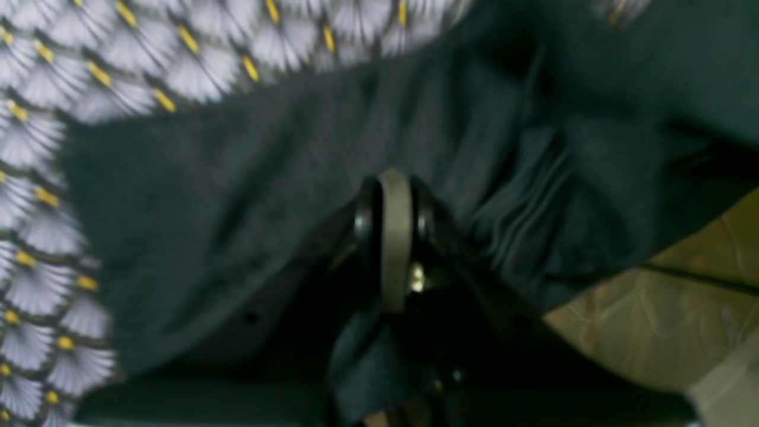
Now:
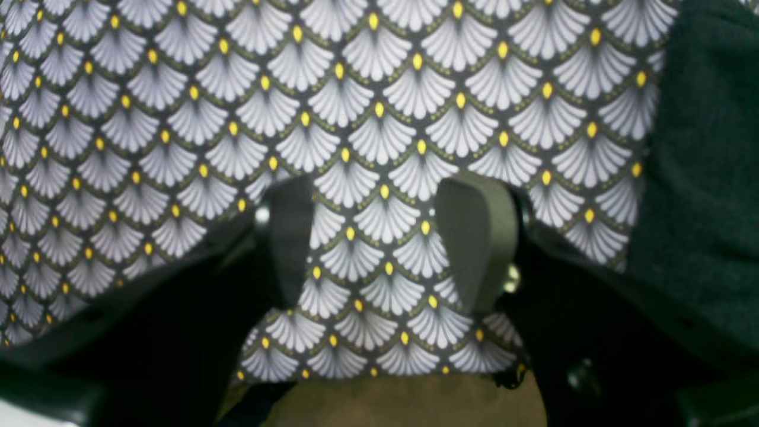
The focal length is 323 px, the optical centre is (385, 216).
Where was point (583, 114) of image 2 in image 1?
[69, 275]
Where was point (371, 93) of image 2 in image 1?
out of view
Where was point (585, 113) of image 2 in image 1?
[70, 274]
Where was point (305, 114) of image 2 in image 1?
out of view
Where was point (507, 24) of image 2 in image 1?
out of view
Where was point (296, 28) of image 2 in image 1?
out of view
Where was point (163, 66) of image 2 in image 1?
out of view
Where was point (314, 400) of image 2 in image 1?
out of view
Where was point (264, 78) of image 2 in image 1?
out of view
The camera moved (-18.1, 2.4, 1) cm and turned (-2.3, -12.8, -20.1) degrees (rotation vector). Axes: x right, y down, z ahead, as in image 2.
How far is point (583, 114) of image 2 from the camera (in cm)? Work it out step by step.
Same point in image 1: (69, 275)
Lens distortion: small
With the camera's turn undone = (69, 275) rotated by (2.3, 12.8, 20.1) degrees = (187, 171)
Shift in x = 187 - 583 = -396 px
Pixels from centre = 187 - 385 = -198 px
Depth = (focal length * move right - pixels from centre * move ahead) / shift = (323 * (-18.1) - (-198) * 1) / (-396) = (-5846.3 - (-198)) / (-396) = -5648.3 / (-396) = 14.3 cm
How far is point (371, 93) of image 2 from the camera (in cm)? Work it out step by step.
Same point in image 1: out of view, so can't triangulate
Depth by eye ~ 14.8 cm
